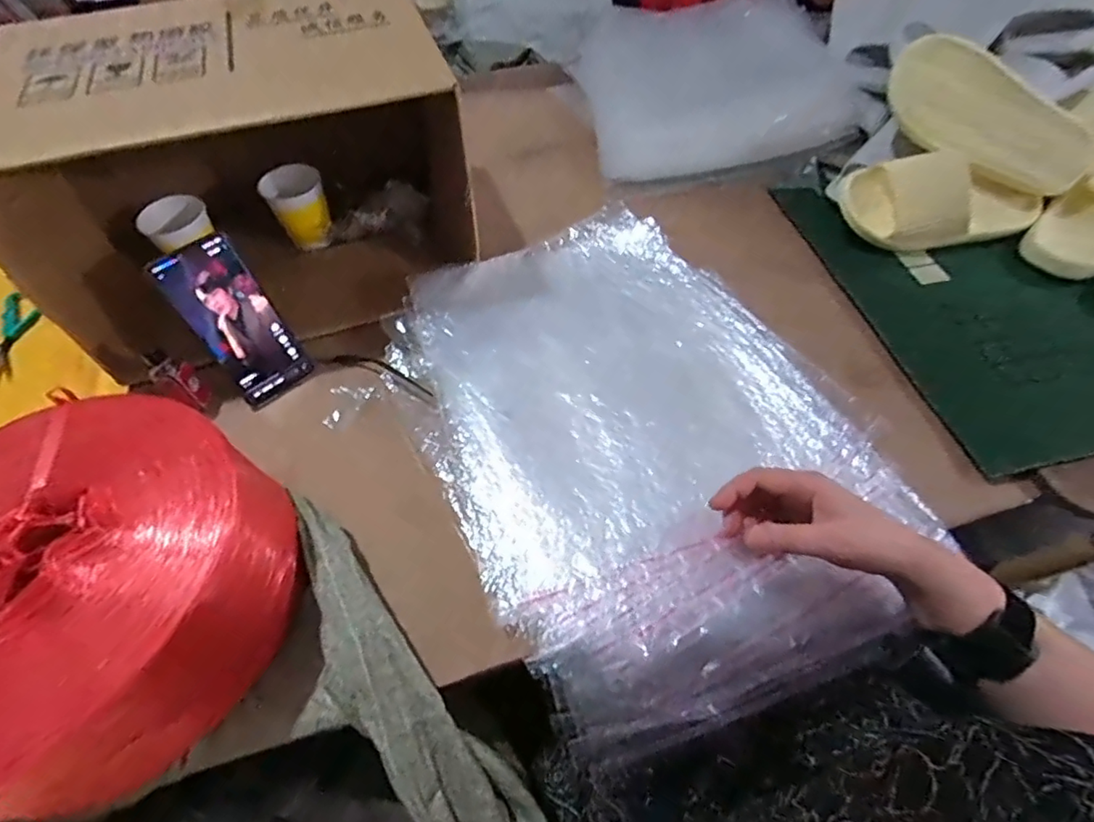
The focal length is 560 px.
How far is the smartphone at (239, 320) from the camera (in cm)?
54.8
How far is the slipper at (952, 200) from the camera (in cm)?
67.8
